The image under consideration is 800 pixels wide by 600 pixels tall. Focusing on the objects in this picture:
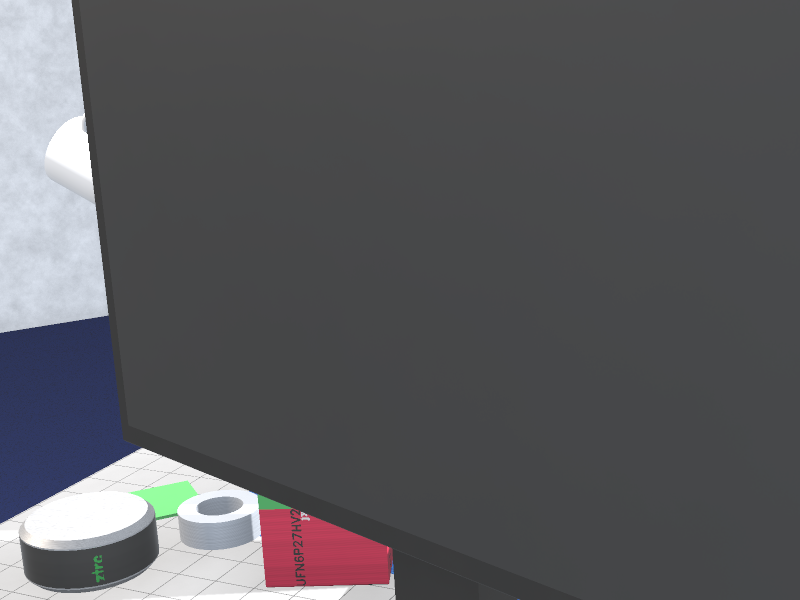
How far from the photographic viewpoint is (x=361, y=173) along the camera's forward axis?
51.9cm

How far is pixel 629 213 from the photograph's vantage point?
42.2 centimetres

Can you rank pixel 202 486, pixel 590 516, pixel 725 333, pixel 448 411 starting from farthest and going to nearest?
pixel 202 486 → pixel 448 411 → pixel 590 516 → pixel 725 333

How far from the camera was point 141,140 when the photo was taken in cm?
64.1

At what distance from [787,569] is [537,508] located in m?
0.11

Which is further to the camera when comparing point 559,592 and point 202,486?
point 202,486

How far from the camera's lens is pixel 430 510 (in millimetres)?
531

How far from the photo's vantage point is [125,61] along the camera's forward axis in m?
0.64

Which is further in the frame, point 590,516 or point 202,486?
point 202,486

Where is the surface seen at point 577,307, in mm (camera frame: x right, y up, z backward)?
(65, -3, -447)

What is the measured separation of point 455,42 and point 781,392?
0.18 metres

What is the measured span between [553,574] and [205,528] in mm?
368

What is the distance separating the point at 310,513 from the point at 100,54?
26.8 cm

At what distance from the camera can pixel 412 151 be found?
1.620 ft

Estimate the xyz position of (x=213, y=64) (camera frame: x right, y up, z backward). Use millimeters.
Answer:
(-89, 112, -581)

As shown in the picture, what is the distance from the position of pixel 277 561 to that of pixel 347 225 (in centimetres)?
28.5

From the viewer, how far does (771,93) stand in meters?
0.37

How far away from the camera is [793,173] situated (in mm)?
374

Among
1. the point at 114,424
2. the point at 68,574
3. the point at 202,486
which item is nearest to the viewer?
the point at 68,574

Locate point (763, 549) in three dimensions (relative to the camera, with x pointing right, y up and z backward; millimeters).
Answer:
(122, -84, -410)

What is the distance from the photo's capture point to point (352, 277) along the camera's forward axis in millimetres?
538

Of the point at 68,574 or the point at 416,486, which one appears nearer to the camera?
the point at 416,486

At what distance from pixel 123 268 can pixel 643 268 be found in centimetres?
35.2
